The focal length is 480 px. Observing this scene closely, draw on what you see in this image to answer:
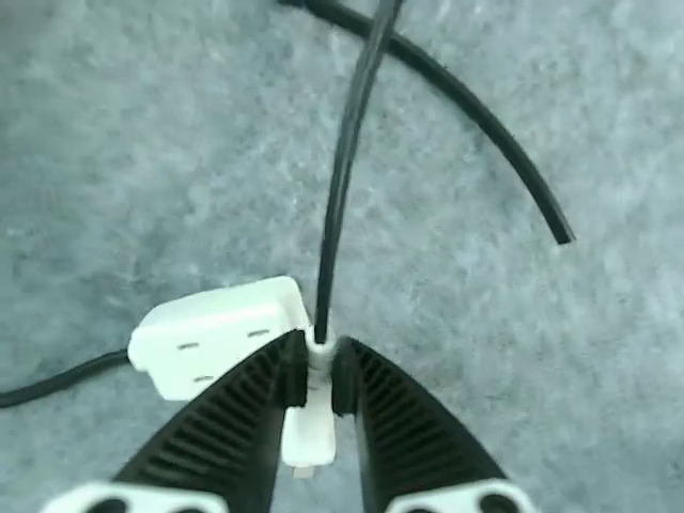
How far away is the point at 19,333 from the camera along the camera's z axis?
0.160 metres

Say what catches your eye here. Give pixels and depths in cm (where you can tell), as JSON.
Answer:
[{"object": "grey carpet", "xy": [129, 128], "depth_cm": 13.2}, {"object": "white plug", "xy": [308, 431]}, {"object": "white outlet socket", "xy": [215, 335], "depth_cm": 13.7}]

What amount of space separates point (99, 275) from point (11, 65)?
62 mm

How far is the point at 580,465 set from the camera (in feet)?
0.577

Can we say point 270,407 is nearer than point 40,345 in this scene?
Yes

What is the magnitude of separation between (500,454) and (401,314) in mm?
70

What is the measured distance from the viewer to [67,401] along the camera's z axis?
17.0cm

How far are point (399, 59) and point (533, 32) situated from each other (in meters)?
0.033

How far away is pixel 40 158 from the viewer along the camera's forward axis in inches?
5.37

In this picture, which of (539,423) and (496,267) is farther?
(539,423)

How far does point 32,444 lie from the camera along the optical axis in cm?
17.9

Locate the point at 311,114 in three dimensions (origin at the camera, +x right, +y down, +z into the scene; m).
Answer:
(-0.011, -0.038, 0.129)

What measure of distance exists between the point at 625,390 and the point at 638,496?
52mm

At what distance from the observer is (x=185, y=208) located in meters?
0.141

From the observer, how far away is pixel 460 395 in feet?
0.539

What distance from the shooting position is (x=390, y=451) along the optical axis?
9.0 cm

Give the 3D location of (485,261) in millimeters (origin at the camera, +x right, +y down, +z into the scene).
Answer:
(39, 1, 143)

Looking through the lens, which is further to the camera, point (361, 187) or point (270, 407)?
point (361, 187)
